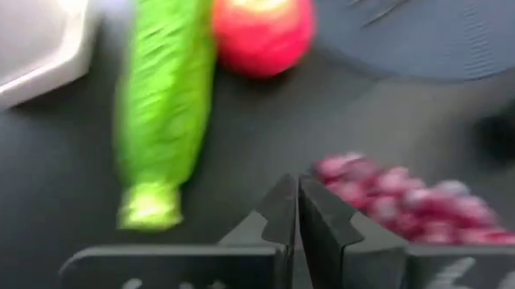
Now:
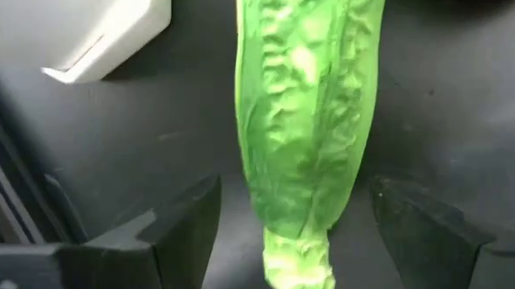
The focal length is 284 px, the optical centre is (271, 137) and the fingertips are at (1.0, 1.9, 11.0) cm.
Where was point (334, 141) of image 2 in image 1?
[177, 123]
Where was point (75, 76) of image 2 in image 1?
out of view
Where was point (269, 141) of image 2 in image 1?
[140, 120]
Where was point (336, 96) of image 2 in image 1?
[181, 98]
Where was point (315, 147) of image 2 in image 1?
[166, 121]
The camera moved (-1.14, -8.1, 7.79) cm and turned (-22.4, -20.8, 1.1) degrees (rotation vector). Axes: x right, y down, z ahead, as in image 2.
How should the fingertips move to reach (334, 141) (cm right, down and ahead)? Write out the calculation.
In image 1: (177, 123)
Lens distortion: small
Corrected for the turn = (177, 123) rotated by (22.4, 20.8, -1.1) degrees = (279, 7)
Shift in y = 7 − 141 = -134 px
Pixels from centre = 7 − 137 = -130 px
Depth = (focal length × move down − pixels from centre × move ahead) / shift = (284 × (-8.1) − (-130) × 7.79) / (-134) = (-2300.4 − (-1012.7)) / (-134) = -1287.7 / (-134) = 9.6 cm
Right of the camera = (x − centre x) × depth / focal length = (334 − 271) × 9.6 / 284 = 2.1 cm
Down from the camera = (y − centre y) × depth / focal length = (141 − 137) × 9.6 / 284 = 0.1 cm
Offset = (right, down, depth) − fingertips = (2.1, 0.1, 9.6) − (1.0, 1.9, 11.0) = (1.1, -1.8, -1.4) cm
Is that point where the fingertips would close? no
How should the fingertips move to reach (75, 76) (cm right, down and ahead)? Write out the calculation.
In image 1: out of view, so can't triangulate
Estimated depth ≈ 15.4 cm
Right of the camera ≈ -10.8 cm
Down from the camera ≈ -3.3 cm
Offset = (right, down, depth) − fingertips = (-10.8, -3.3, 15.4) − (1.0, 1.9, 11.0) = (-11.8, -5.2, 4.4) cm
Is that point where the fingertips would close? no
